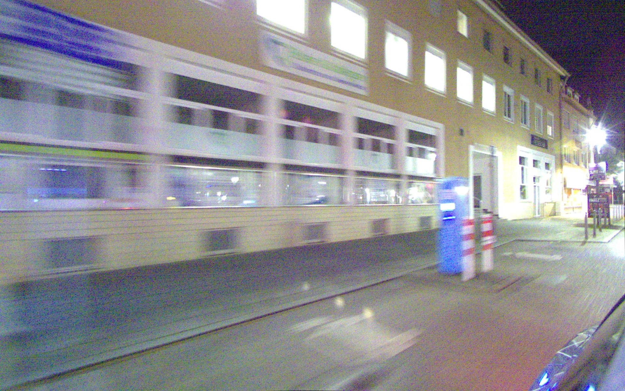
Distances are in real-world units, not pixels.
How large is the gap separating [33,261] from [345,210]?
765 cm

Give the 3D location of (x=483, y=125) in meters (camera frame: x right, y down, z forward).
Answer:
(9.07, -3.29, 16.72)

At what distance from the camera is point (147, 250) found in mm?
6737

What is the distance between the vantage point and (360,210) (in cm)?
1081

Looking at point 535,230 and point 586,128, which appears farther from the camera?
point 586,128

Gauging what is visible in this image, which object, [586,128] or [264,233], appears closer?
[264,233]

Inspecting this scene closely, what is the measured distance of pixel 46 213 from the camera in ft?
18.8

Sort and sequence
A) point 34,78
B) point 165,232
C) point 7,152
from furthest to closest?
point 165,232
point 7,152
point 34,78

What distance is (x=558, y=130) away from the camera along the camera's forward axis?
80.8 feet

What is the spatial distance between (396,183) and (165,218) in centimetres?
840

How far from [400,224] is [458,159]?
5295 millimetres

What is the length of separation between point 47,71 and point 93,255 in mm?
4364

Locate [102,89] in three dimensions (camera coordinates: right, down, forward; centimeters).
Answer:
(-220, -106, 346)

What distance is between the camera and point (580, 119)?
1161 inches

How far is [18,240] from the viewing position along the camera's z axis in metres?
5.50

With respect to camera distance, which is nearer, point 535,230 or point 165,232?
point 165,232

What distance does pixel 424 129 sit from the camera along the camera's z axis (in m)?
13.5

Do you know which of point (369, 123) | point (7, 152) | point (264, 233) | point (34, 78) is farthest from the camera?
point (369, 123)

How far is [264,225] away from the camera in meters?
8.52

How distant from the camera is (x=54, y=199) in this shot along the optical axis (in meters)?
5.95

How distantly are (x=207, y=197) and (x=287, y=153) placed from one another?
2.62 meters

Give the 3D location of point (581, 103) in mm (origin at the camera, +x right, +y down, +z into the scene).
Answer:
(23283, -7232, 27547)

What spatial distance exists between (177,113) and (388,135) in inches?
314
